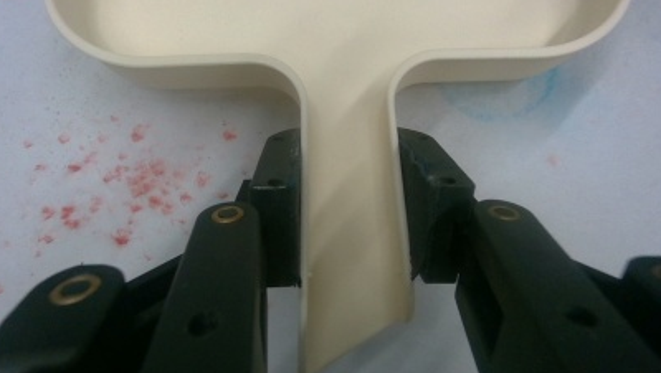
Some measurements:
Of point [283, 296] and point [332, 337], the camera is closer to point [332, 337].
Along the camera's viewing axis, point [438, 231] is 70 mm out.
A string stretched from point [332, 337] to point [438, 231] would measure 42 mm.
